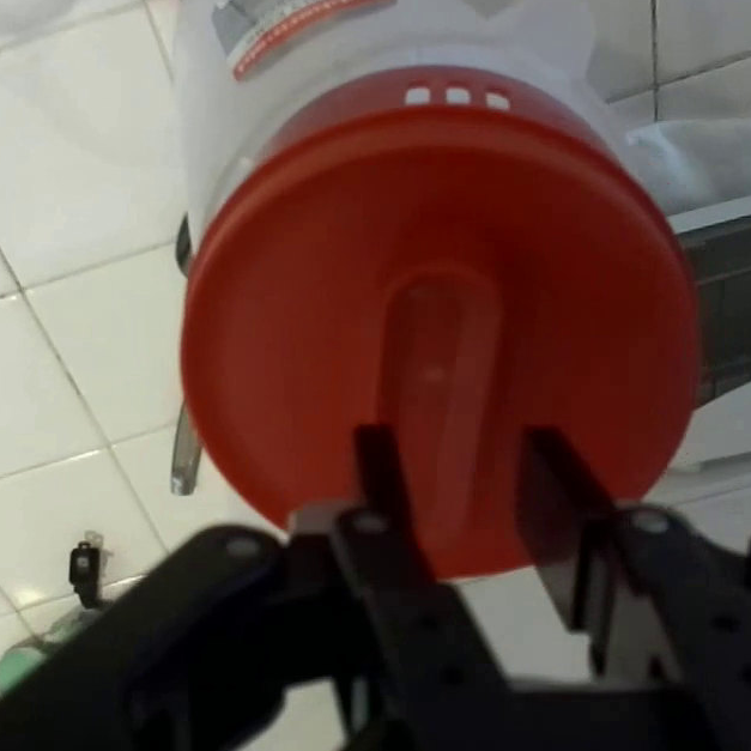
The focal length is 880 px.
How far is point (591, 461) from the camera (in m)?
0.20
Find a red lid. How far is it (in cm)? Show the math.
Location: (443, 291)
Endpoints: (204, 239), (694, 400)
Apparent size = √((694 − 204)² + (400 − 239)²) = 516 px
True size ≈ 10.9 cm
Distance from the camera = focal length × true size ÷ apparent size = 880 × 10.9 ÷ 516 = 18.6 cm
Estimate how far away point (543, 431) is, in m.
0.16
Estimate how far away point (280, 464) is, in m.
0.20
